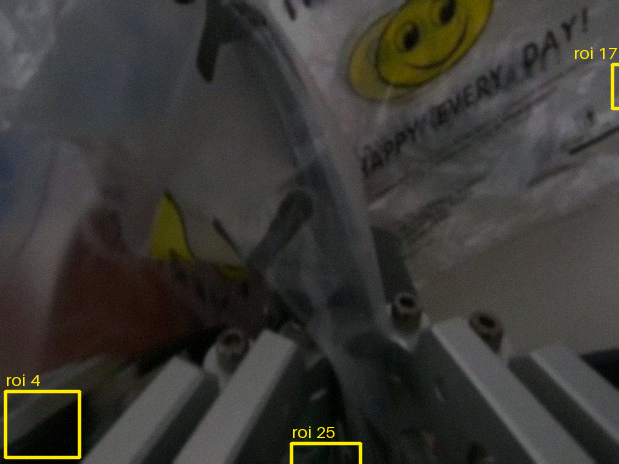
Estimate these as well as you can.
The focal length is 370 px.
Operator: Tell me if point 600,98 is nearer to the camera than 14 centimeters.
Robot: No
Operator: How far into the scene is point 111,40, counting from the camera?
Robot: Roughly 10.9 centimeters
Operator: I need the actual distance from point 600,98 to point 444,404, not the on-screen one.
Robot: Roughly 34.6 centimeters
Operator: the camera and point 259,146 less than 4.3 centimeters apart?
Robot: No
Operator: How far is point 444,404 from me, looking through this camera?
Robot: Roughly 8.1 centimeters
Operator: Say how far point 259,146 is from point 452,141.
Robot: Roughly 29.5 centimeters
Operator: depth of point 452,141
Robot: Roughly 34.8 centimeters
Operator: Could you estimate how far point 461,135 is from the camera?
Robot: Roughly 34.7 centimeters
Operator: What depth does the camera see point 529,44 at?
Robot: Roughly 32.8 centimeters
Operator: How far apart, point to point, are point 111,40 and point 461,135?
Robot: Roughly 31.4 centimeters
